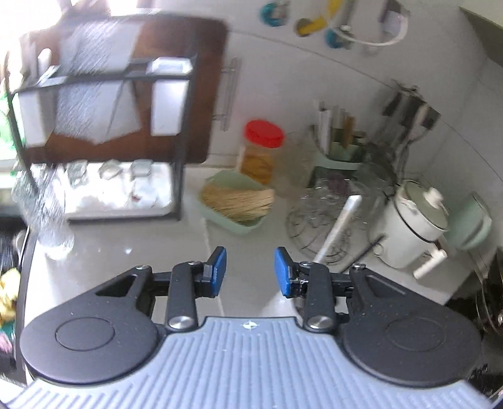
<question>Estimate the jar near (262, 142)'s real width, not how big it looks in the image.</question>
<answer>Around 8.0 centimetres across.</answer>
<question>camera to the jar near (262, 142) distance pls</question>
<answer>Around 49.3 centimetres.</answer>
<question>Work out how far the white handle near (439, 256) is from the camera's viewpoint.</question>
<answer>Maybe 44.3 centimetres.</answer>
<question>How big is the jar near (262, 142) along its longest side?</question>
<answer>13.7 centimetres or so.</answer>
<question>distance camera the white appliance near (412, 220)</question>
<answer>The camera is 45.0 centimetres from the white appliance near (412, 220).</answer>
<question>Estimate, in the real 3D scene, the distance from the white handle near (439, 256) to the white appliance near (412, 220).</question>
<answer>Straight line: 14.1 centimetres.</answer>
